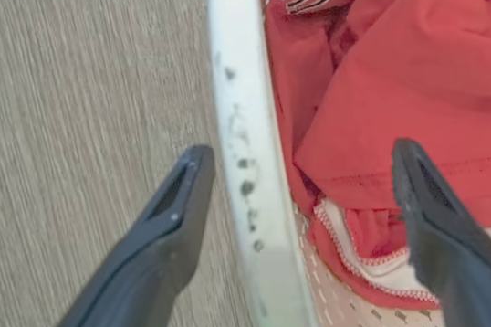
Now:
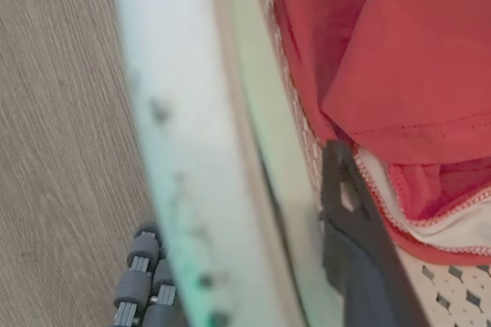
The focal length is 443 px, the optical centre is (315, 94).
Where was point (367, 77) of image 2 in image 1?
moved
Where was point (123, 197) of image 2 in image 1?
out of view
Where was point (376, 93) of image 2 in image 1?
moved
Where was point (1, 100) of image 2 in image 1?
out of view
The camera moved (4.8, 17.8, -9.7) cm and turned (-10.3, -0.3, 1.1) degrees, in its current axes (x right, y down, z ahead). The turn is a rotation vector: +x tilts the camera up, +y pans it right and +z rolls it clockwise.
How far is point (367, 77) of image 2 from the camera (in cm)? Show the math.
In image 1: it moved, so can't triangulate
Depth ≈ 13.8 cm
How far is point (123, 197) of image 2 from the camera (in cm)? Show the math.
In image 1: out of view, so can't triangulate
Depth ≈ 39.1 cm
